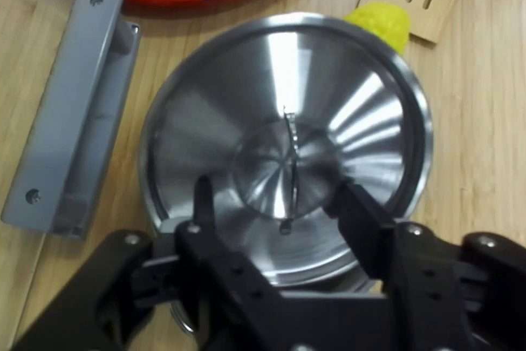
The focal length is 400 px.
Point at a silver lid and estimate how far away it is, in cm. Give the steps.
Position in the image: (262, 108)
Edges: (164, 83), (416, 204)
Size in pixels = sqrt((416 - 164)**2 + (204 - 83)**2) = 280 px
True size ~ 11.4 cm
Depth = focal length * true size / size in pixels = 400 * 11.4 / 280 = 16.3 cm
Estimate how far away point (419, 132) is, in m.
0.159
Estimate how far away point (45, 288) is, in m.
0.221
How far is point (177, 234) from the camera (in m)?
0.121
